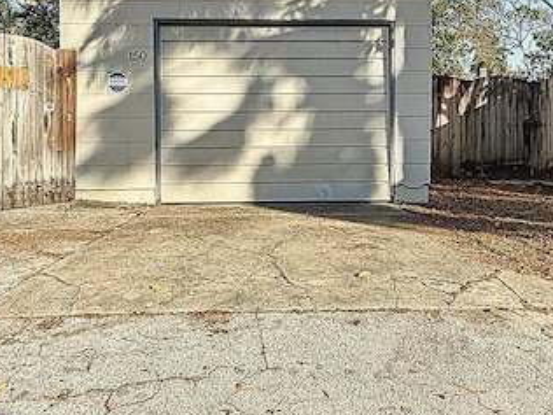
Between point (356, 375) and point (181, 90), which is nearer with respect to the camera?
point (356, 375)

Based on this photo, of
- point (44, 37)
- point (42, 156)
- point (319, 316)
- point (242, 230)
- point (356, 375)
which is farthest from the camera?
point (44, 37)

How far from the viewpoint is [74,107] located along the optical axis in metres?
6.68

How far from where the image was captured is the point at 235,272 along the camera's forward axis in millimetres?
4031

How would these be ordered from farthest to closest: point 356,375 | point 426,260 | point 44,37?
1. point 44,37
2. point 426,260
3. point 356,375

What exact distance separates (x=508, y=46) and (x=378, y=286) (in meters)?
22.2

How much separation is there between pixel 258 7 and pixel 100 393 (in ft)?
17.2

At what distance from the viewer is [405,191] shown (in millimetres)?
6979

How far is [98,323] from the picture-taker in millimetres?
3146

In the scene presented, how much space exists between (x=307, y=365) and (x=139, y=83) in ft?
16.1

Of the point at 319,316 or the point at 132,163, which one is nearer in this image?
the point at 319,316

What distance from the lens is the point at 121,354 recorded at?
2.77 metres

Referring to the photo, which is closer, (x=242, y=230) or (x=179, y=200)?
(x=242, y=230)

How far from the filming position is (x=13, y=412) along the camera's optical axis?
7.45 ft

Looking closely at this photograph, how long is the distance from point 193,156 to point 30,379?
455cm

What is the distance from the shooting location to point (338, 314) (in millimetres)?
3247

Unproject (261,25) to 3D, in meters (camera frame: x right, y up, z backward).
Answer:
(-0.18, 2.20, -6.64)

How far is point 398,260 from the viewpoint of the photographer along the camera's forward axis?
4.35 meters

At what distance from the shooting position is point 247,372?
258 centimetres

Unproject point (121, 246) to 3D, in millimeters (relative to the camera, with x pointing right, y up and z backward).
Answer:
(-1277, -298, -4768)

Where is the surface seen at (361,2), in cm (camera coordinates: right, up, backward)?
(102, 247, -659)

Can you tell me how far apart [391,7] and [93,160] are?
4.01 metres

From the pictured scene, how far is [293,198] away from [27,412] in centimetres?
496
